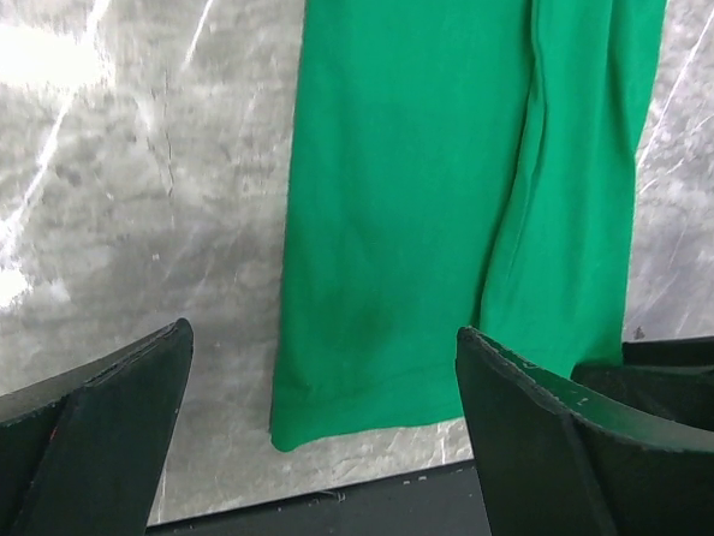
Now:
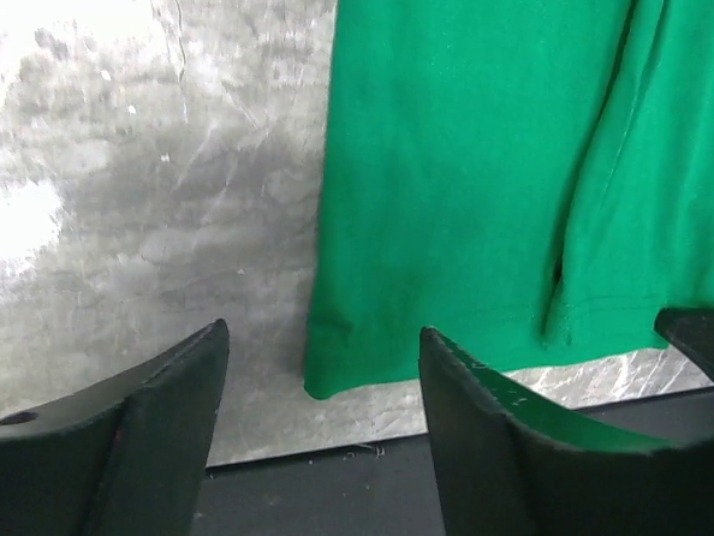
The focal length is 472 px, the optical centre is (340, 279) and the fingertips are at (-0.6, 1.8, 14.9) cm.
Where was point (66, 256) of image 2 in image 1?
[71, 339]
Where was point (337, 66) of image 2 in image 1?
[293, 178]
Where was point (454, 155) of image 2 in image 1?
[392, 241]
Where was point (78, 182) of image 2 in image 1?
[84, 279]
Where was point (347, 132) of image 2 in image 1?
[303, 225]
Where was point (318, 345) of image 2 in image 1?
[282, 404]
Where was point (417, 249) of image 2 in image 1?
[364, 319]
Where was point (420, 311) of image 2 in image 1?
[368, 372]
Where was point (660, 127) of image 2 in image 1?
[556, 212]
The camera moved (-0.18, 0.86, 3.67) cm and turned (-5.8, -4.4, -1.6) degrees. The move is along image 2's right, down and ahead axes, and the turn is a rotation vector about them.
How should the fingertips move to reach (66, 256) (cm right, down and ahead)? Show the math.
In image 1: (71, 339)
Lens distortion: small
With the camera's turn undone = (71, 339) rotated by (5.8, 4.4, 1.6) degrees = (118, 283)
Parallax in x = 118 - 66 = 52 px
Pixels from centre = 118 - 340 = -222 px
Depth = (focal length * move right - pixels from centre * move ahead) / parallax = (472 * (-0.18) - (-222) * 3.67) / 52 = (-84.96 - (-814.74)) / 52 = 729.78 / 52 = 14.0 cm
Right of the camera = (x - centre x) * depth / focal length = (66 - 340) * 14.0 / 472 = -8.1 cm
Down from the camera = (y - centre y) * depth / focal length = (256 - 279) * 14.0 / 472 = -0.7 cm
From the fingertips = (right, down, depth) - fingertips = (-8.1, -0.7, 14.0) - (-0.6, 1.8, 14.9) = (-7.5, -2.5, -0.9) cm
Would the fingertips close on that exact spot? no
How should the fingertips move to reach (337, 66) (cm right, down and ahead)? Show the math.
In image 1: (293, 178)
Lens distortion: small
With the camera's turn undone = (293, 178) rotated by (5.8, 4.4, 1.6) degrees = (332, 127)
Parallax in y = 127 - 66 = 61 px
Pixels from centre = 127 - 279 = -152 px
Depth = (focal length * move down - pixels from centre * move ahead) / parallax = (472 * 0.86 - (-152) * 3.67) / 61 = (405.92 - (-557.84)) / 61 = 963.76 / 61 = 15.8 cm
Right of the camera = (x - centre x) * depth / focal length = (337 - 340) * 15.8 / 472 = -0.1 cm
Down from the camera = (y - centre y) * depth / focal length = (66 - 279) * 15.8 / 472 = -7.1 cm
From the fingertips = (right, down, depth) - fingertips = (-0.1, -7.1, 15.8) - (-0.6, 1.8, 14.9) = (0.5, -8.9, 0.9) cm
Would the fingertips close on that exact spot? no
